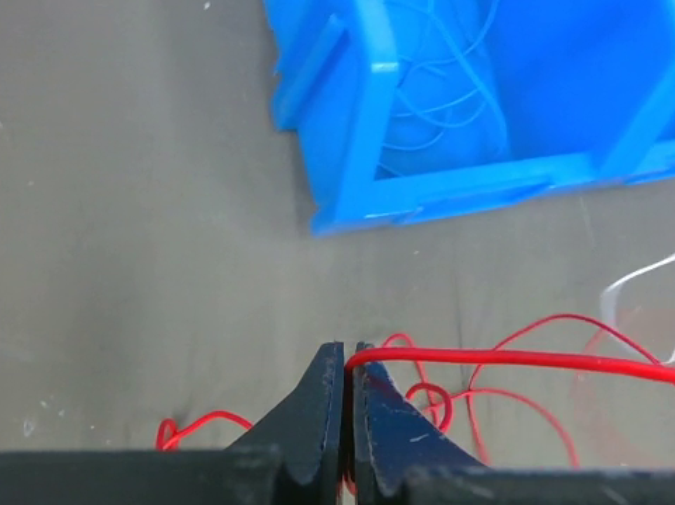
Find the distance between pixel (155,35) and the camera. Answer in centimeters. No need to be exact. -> 27
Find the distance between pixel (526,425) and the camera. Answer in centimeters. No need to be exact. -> 30
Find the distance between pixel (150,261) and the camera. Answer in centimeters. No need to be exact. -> 25
